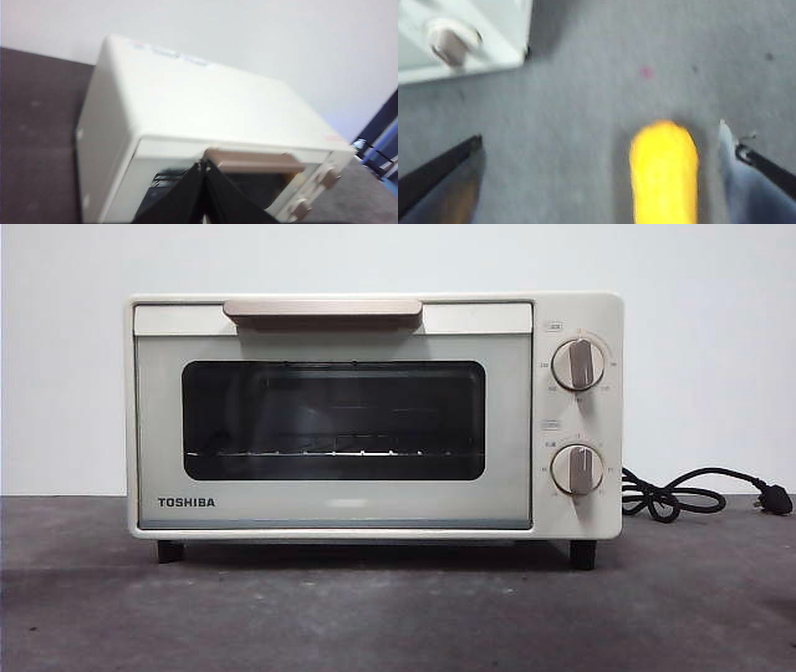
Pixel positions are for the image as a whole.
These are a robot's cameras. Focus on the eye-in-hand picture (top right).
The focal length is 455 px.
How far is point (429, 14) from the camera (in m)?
0.29
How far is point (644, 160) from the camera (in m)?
0.29
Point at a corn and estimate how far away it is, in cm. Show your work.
Pixel: (665, 207)
Edge pixels: (633, 212), (698, 211)
Size in pixels = √((698 − 633)² + (212 − 211)²) = 65 px
Physical size ≈ 4.0 cm
Distance = focal length × physical size ÷ size in pixels = 455 × 4.0 ÷ 65 = 28.0 cm
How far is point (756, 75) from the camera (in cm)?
32.9
